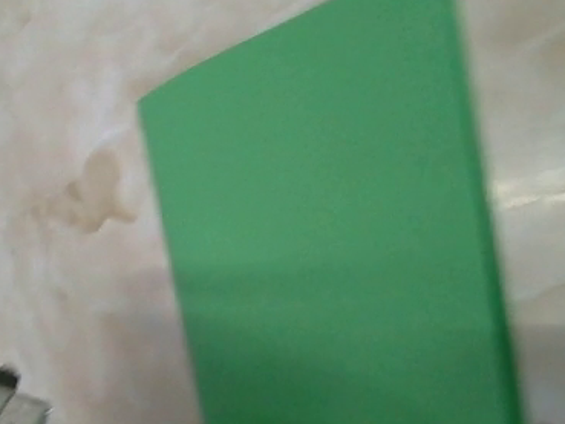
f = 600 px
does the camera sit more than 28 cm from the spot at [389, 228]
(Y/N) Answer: N
